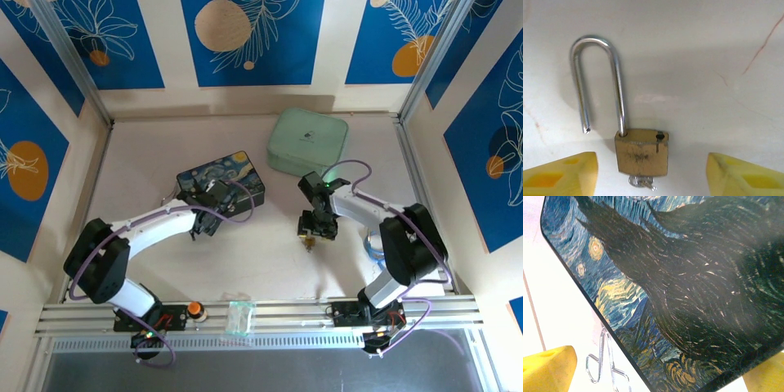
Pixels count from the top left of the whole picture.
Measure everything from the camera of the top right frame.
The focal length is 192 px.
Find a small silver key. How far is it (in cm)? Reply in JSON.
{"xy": [642, 182], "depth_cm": 12.1}
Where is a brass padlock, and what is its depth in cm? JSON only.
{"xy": [641, 151], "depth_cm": 10.4}
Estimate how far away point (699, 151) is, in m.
0.12
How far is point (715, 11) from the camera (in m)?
0.08
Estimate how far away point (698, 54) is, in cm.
9.0
